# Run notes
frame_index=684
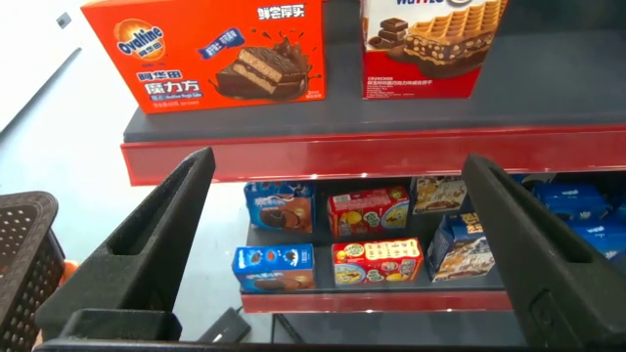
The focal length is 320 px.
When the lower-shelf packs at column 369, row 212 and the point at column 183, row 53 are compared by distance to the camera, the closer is the point at column 183, row 53.
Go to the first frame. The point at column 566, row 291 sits 72 mm from the camera.
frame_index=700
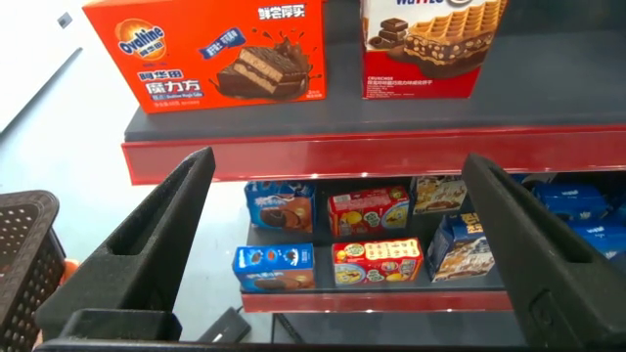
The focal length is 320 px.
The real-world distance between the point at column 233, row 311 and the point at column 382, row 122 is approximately 903 mm.
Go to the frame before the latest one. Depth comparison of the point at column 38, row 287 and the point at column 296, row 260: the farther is the point at column 296, row 260.
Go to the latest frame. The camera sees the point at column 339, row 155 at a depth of 271 mm.
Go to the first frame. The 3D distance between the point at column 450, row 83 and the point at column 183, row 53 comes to 217 mm.
